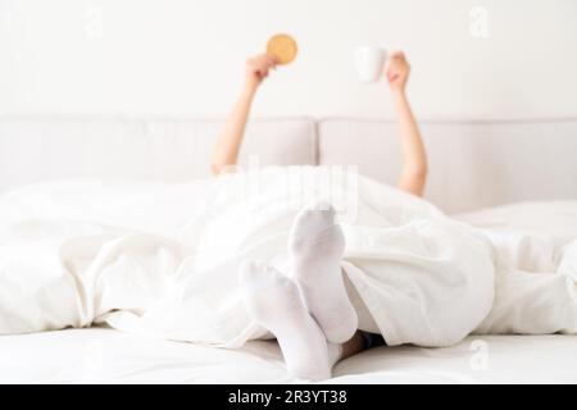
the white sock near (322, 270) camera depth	214.4 centimetres
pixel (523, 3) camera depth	351.6 centimetres
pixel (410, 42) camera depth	353.6 centimetres
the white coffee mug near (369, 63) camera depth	319.1 centimetres
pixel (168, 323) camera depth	223.8 centimetres
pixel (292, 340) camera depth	213.3 centimetres
